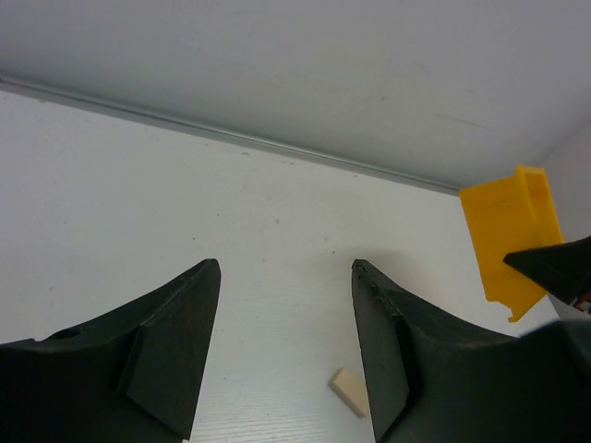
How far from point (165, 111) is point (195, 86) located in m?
0.078

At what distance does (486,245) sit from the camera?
43.3cm

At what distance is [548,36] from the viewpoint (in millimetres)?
607

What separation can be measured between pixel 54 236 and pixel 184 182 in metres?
0.189

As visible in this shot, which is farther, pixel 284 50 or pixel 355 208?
pixel 355 208

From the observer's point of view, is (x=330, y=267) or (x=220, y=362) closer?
(x=220, y=362)

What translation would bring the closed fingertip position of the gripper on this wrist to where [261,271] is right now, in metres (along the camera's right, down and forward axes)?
(-0.045, 0.047, 0.359)

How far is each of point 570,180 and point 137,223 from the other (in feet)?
2.843

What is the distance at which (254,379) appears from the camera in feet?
1.369

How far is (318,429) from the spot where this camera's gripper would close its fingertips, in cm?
34.0

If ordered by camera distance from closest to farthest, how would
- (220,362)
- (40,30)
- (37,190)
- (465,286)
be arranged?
1. (220,362)
2. (37,190)
3. (40,30)
4. (465,286)

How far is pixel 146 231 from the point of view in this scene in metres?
0.478

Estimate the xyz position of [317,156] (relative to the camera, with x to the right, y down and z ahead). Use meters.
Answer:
(0.039, -0.143, 0.737)

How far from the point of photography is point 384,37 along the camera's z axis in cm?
58.4

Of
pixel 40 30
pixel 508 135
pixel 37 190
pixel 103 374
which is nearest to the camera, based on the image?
pixel 103 374

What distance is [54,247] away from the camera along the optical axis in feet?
1.379

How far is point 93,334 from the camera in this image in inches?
2.91

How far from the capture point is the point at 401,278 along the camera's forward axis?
0.602 metres

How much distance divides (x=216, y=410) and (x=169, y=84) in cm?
51.2

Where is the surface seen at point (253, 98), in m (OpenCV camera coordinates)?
(-0.080, -0.231, 0.648)

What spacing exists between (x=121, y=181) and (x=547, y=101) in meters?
0.795

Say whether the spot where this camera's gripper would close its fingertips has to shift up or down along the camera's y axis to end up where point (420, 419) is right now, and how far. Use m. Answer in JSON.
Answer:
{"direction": "down", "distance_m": 0.022}

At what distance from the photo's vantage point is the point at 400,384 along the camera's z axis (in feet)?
0.262

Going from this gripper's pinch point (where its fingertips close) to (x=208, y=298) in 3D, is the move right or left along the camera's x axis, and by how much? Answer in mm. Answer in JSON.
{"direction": "left", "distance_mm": 27}

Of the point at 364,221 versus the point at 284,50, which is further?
the point at 364,221

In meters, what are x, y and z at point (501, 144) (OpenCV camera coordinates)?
(0.451, -0.182, 0.790)

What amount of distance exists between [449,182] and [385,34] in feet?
1.382
